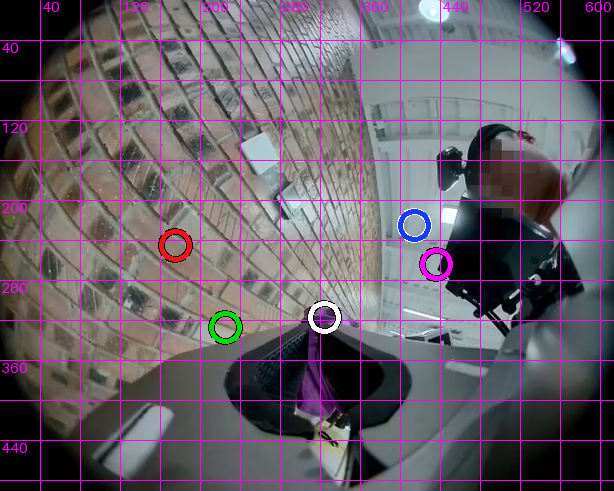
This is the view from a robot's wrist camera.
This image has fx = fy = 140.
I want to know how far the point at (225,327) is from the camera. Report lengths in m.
0.324
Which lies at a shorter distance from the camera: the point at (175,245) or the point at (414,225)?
point at (175,245)
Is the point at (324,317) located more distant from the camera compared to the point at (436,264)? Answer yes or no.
no
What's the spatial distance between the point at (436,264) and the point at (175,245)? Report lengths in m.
2.830
